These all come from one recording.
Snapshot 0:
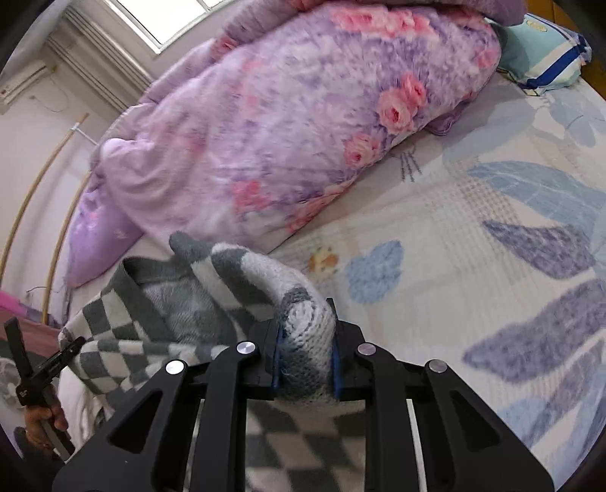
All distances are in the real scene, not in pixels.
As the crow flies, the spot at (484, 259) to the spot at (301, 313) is 17.7 cm.
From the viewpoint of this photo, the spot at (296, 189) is 20.3 cm away.
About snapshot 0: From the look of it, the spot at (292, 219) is 21.9 cm from the camera.
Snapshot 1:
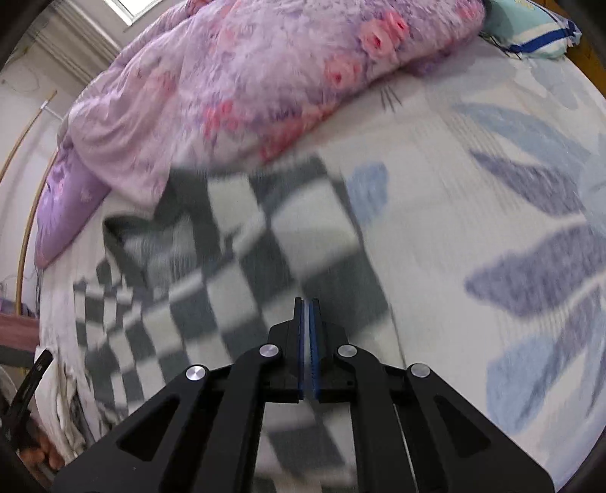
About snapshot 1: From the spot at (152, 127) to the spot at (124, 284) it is 23.9 cm.
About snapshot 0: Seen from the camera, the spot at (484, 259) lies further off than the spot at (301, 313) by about 6.8 cm.
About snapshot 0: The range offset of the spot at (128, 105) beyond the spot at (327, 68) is 165.5 cm.
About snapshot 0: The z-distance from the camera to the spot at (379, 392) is 5.5 cm.
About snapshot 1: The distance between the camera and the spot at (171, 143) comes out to 24.5 cm.
